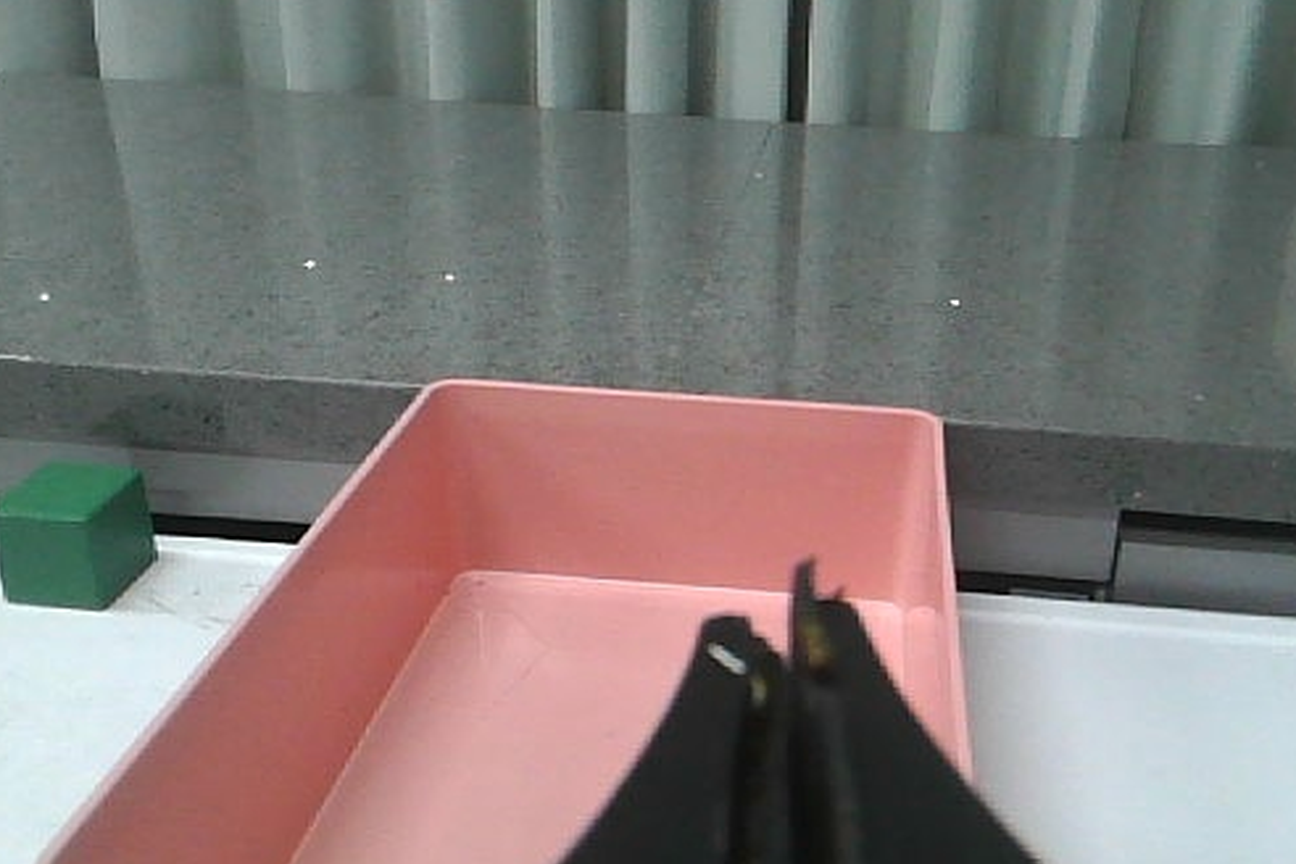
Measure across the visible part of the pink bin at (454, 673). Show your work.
Real size: about 35.6 cm
Edge pixels: (45, 854), (940, 475)
Apparent size = sqrt((940 - 45)^2 + (854 - 475)^2) = 972 px
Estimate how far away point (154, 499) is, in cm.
67.0
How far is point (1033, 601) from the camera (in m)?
0.644
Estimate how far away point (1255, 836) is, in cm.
50.5
